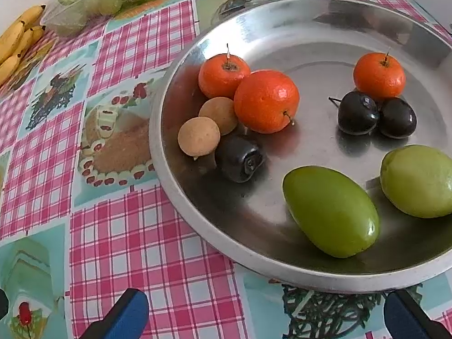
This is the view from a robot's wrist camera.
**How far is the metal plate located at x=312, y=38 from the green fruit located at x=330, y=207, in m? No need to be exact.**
0.17 m

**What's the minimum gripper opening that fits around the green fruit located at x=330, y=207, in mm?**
34 mm

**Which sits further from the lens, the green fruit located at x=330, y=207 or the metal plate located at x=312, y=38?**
the metal plate

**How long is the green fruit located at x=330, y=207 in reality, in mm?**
51 mm

